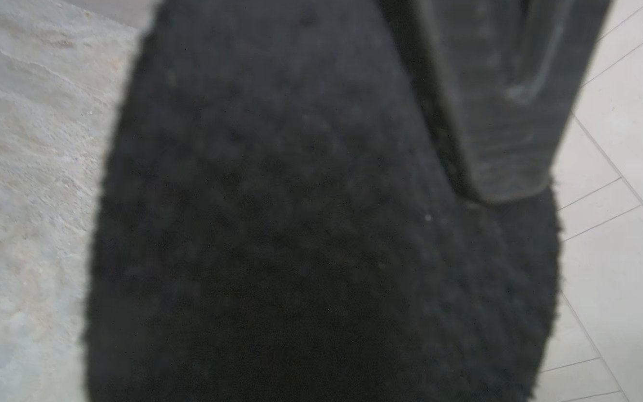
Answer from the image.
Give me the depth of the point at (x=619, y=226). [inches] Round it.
16 inches
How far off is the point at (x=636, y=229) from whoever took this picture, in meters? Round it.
0.40 meters
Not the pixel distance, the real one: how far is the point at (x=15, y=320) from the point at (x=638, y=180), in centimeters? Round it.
66 centimeters
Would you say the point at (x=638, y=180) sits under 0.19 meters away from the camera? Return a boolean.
false
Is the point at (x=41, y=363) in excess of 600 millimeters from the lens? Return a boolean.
false
